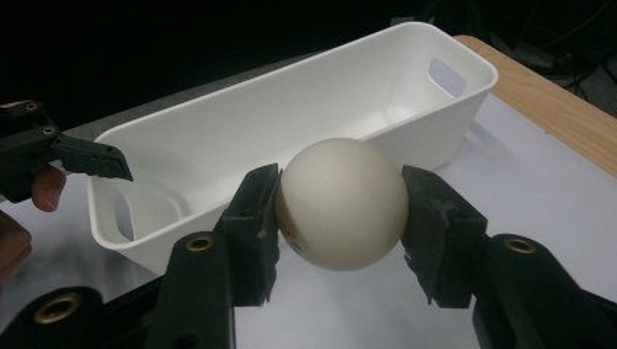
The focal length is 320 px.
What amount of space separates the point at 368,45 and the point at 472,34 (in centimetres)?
122.8

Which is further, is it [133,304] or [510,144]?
[510,144]

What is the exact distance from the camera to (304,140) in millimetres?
311

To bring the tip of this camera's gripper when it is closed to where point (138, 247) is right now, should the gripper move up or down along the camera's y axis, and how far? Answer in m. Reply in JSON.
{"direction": "down", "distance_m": 0.032}

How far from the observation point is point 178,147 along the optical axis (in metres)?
0.25

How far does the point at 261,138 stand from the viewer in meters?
0.28

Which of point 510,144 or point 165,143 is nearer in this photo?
point 165,143

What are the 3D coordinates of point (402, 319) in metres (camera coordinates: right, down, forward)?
(0.066, 0.101, 0.219)

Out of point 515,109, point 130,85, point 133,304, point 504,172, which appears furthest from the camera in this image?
point 130,85

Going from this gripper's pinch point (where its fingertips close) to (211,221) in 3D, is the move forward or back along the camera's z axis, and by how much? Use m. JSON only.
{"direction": "forward", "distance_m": 0.068}

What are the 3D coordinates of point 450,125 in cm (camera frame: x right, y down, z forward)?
(10.5, -3.6, 23.2)

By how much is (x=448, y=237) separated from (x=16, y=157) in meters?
0.22

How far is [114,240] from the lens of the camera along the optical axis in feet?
0.56

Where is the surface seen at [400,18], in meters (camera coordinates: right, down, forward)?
(0.425, -0.714, 1.439)

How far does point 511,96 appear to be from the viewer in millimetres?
373

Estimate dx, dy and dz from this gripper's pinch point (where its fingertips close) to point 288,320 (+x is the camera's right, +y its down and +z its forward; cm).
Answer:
(-2.2, 9.8, 11.2)

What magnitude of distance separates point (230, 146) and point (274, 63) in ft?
3.78

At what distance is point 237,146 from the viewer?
10.83 inches

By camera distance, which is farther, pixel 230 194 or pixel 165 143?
pixel 230 194

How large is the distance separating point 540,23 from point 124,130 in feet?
4.80

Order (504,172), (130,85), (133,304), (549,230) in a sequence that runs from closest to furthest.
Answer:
1. (133,304)
2. (549,230)
3. (504,172)
4. (130,85)

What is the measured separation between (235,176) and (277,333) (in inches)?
5.55

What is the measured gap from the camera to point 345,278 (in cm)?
23.9

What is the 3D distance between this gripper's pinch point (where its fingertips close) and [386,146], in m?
0.11

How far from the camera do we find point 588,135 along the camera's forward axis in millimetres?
327

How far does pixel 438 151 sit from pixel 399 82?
0.09 m

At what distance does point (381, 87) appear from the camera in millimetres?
310
